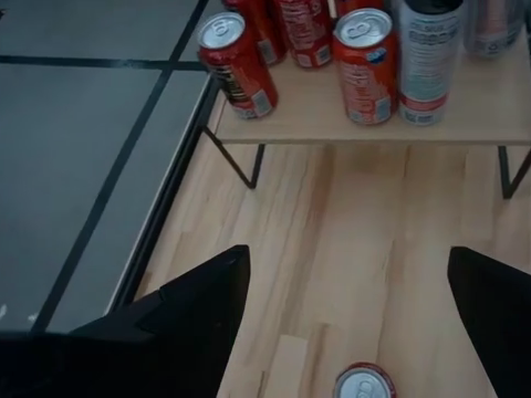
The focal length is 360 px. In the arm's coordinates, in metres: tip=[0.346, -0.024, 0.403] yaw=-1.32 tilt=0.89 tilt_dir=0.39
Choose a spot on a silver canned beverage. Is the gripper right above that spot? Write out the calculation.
Silver canned beverage: at (496, 16)
Where the gripper would land: (380, 367)
Gap right in the image ≈ 0.159 m
Gap up in the image ≈ 0.338 m
Image right, in the arm's axes = (cos(yaw), sin(yaw)) = (cos(-1.32), sin(-1.32)) = (0.248, -0.969)
Image up, in the arm's axes = (-sin(yaw), cos(yaw)) = (0.969, 0.248)
Move = gap right · image right + gap up · image up = 0.159 · (0.248, -0.969) + 0.338 · (0.969, 0.248) = (0.367, -0.070) m
Target = tip + move = (0.346, -0.024) + (0.367, -0.070) = (0.713, -0.094) m
Distance to move = √(0.367² + (-0.070)²) = 0.374 m
Lined up (within 0.02 m)? 0.374 ≥ 0.02, so no
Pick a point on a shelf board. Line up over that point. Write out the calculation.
Shelf board: at (490, 117)
Where the gripper would land: (380, 367)
Gap right in the image ≈ 0.153 m
Gap up in the image ≈ 0.261 m
Image right, in the arm's axes = (cos(yaw), sin(yaw)) = (cos(-1.32), sin(-1.32)) = (0.248, -0.969)
Image up, in the arm's axes = (-sin(yaw), cos(yaw)) = (0.969, 0.248)
Move = gap right · image right + gap up · image up = 0.153 · (0.248, -0.969) + 0.261 · (0.969, 0.248) = (0.291, -0.084) m
Target = tip + move = (0.346, -0.024) + (0.291, -0.084) = (0.637, -0.108) m
Distance to move = √(0.291² + (-0.084)²) = 0.303 m
Lined up before the move (within 0.02 m)? 0.303 ≥ 0.02, so no
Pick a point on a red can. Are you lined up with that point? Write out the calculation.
Red can: at (306, 21)
Where the gripper would land: (380, 367)
Gap right in the image ≈ -0.053 m
Gap up in the image ≈ 0.366 m
Image right, in the arm's axes = (cos(yaw), sin(yaw)) = (cos(-1.32), sin(-1.32)) = (0.248, -0.969)
Image up, in the arm's axes = (-sin(yaw), cos(yaw)) = (0.969, 0.248)
Move = gap right · image right + gap up · image up = -0.053 · (0.248, -0.969) + 0.366 · (0.969, 0.248) = (0.342, 0.142) m
Target = tip + move = (0.346, -0.024) + (0.342, 0.142) = (0.688, 0.118) m
Distance to move = √(0.342² + 0.142²) = 0.370 m
Lined up (within 0.02 m)? 0.370 ≥ 0.02, so no
